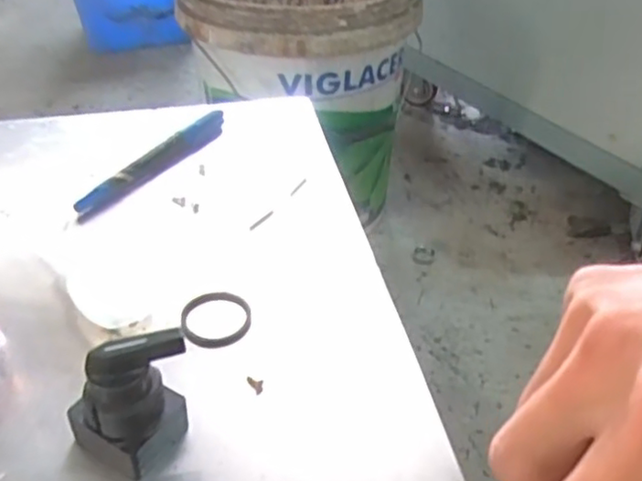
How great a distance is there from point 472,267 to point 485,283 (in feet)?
0.134

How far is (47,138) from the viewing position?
17.95 inches

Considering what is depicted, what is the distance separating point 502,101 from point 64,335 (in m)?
0.825

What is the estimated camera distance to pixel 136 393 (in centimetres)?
25.4

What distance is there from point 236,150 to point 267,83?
0.359 metres

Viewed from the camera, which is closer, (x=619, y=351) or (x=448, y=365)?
(x=619, y=351)

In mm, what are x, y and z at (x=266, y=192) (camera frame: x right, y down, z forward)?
(-33, -29, 412)

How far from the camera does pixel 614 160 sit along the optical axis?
88.4cm

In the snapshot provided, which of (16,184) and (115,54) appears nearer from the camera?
(16,184)

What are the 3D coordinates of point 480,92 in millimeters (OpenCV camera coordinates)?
(247, -229, 1042)

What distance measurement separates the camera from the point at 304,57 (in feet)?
2.436

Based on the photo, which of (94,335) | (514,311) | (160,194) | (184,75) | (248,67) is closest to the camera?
(94,335)

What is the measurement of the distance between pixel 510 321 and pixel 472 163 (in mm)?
393

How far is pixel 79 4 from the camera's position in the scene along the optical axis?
150.0cm

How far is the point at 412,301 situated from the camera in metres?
0.870

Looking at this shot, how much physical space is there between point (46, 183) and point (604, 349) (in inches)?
13.79

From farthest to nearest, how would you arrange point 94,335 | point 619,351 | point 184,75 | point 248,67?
point 184,75 > point 248,67 > point 94,335 > point 619,351

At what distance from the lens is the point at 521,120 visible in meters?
0.984

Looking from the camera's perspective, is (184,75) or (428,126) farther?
(184,75)

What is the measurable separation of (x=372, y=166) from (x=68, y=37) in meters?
1.125

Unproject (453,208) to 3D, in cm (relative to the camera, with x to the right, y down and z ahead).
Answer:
(20.6, -5.1, 104.7)

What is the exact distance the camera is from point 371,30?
2.452 feet

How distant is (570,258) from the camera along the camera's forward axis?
3.157 feet
